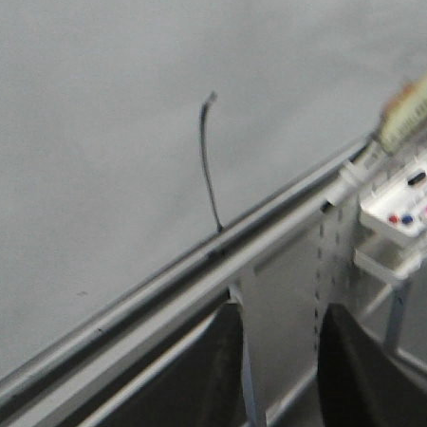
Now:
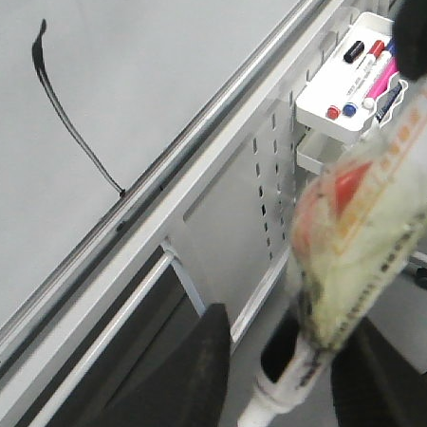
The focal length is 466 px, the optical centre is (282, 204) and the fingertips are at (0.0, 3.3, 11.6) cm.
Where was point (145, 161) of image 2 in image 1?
[241, 208]
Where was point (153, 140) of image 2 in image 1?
[251, 194]
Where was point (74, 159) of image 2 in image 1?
[199, 189]
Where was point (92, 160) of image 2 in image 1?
[209, 195]
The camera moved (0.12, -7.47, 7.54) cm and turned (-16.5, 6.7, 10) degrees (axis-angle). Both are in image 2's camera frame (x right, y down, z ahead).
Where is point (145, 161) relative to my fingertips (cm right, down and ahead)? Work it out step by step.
In image 1: (241, 208)
Lens distortion: small
Corrected for the turn = (241, 208) rotated by (16.5, -6.7, -10) degrees = (172, 82)
Shift in y = 82 - 161 = -79 px
Pixels from centre = 82 - 204 = -122 px
Depth = (focal length * move down - pixels from centre * move ahead) / shift = (466 * (-7.47) - (-122) * 7.54) / (-79) = (-3481.02 - (-919.88)) / (-79) = -2561.14 / (-79) = 32.4 cm
Right of the camera = (x - centre x) * depth / focal length = (145 - 282) * 32.4 / 466 = -9.5 cm
Down from the camera = (y - centre y) * depth / focal length = (161 - 204) * 32.4 / 466 = -3.0 cm
From the fingertips = (right, down, depth) - fingertips = (-9.5, -3.0, 32.4) - (0.0, 3.3, 11.6) = (-9.5, -6.3, 20.8) cm
Between the fingers? no
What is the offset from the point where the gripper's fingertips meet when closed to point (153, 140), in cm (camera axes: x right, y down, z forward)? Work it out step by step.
In image 1: (251, 194)
Lens distortion: small
Corrected for the turn = (251, 194) rotated by (16.5, -6.7, -10) degrees = (179, 65)
Shift in y = 65 - 140 = -75 px
Pixels from centre = 65 - 204 = -139 px
Depth = (focal length * move down - pixels from centre * move ahead) / shift = (466 * (-7.47) - (-139) * 7.54) / (-75) = (-3481.02 - (-1048.06)) / (-75) = -2432.96 / (-75) = 32.4 cm
Right of the camera = (x - centre x) * depth / focal length = (153 - 282) * 32.4 / 466 = -9.0 cm
Down from the camera = (y - centre y) * depth / focal length = (140 - 204) * 32.4 / 466 = -4.4 cm
From the fingertips = (right, down, depth) - fingertips = (-9.0, -4.4, 32.4) - (0.0, 3.3, 11.6) = (-9.0, -7.7, 20.8) cm
Between the fingers? no
